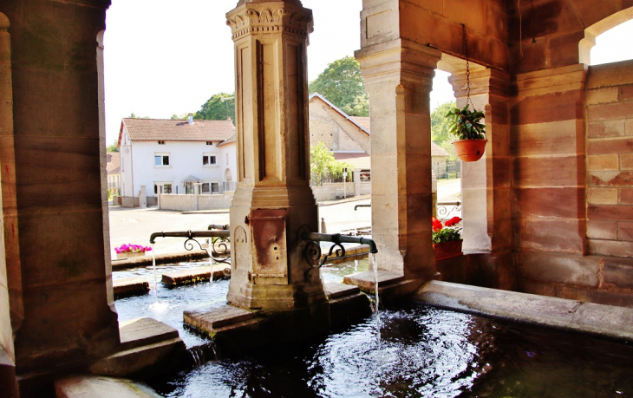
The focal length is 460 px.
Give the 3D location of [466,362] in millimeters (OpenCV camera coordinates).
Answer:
(927, 1009, 2822)

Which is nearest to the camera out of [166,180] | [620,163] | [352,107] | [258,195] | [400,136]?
[258,195]

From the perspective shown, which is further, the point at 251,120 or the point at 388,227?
the point at 388,227

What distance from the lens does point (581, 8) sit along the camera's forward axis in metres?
5.16

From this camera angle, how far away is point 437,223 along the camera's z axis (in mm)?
5156

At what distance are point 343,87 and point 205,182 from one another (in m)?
18.5

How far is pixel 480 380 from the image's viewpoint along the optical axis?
8.46ft

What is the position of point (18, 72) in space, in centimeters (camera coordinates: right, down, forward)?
(-144, -61, 221)

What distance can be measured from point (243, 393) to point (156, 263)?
13.1 ft

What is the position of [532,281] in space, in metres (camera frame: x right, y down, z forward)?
(2.69, 1.02, 5.69)

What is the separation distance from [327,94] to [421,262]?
44.1m

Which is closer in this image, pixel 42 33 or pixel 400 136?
pixel 42 33

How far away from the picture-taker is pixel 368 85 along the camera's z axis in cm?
452

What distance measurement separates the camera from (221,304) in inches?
136

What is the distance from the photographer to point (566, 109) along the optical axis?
5.33 meters

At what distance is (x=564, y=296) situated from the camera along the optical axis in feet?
17.7

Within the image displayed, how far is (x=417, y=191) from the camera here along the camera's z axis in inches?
175

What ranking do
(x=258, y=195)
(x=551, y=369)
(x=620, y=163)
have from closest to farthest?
(x=551, y=369), (x=258, y=195), (x=620, y=163)

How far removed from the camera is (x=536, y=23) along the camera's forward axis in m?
5.54

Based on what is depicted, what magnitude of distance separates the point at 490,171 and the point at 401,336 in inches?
115

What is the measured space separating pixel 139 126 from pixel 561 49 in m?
35.4

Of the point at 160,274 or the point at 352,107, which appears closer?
the point at 160,274

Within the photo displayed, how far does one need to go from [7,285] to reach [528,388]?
271 cm
